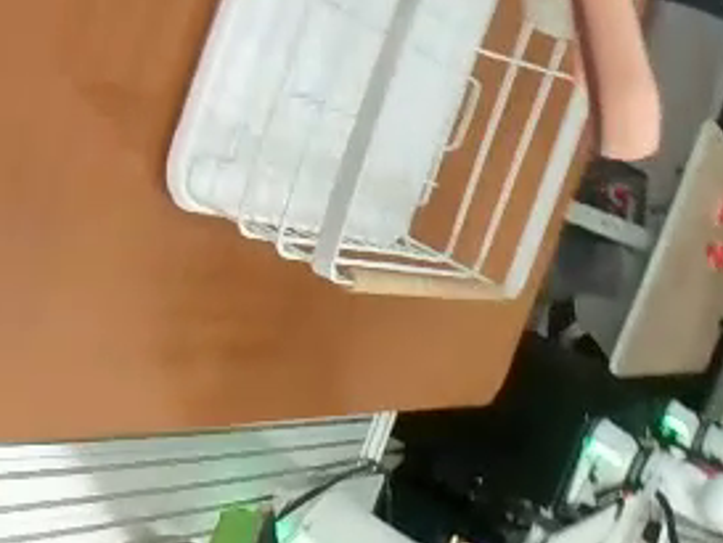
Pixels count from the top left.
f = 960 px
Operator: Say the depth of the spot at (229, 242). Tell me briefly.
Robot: Approximately 688 mm.
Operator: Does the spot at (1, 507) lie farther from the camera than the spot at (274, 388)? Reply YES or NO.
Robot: NO.
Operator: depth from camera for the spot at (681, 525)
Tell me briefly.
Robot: Roughly 2033 mm.
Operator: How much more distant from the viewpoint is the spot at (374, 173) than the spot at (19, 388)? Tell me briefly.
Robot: Around 237 mm, I think.
